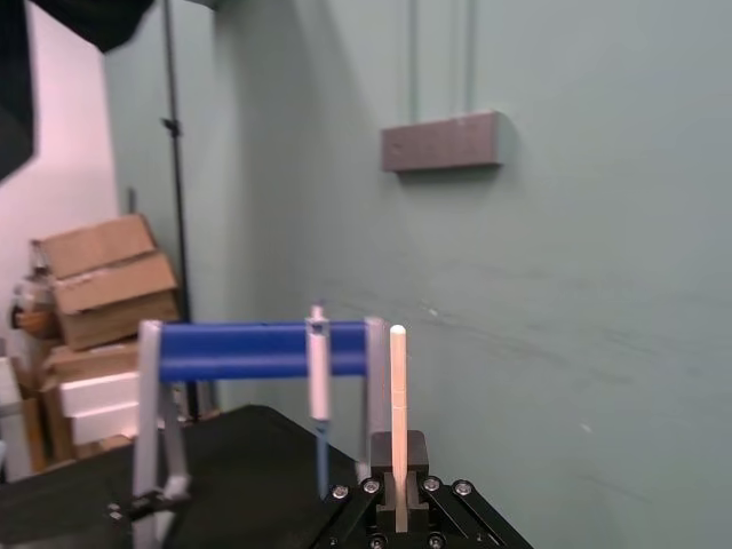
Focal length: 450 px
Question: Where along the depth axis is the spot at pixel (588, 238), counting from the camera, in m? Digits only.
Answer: 0.699

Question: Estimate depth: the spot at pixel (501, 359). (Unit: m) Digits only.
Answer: 0.836

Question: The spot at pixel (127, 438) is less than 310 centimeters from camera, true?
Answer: Yep

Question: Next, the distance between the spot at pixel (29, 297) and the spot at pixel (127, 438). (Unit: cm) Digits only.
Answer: 70.3

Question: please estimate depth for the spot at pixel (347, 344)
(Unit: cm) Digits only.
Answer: 57.7

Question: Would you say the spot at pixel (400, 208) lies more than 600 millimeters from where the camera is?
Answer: Yep

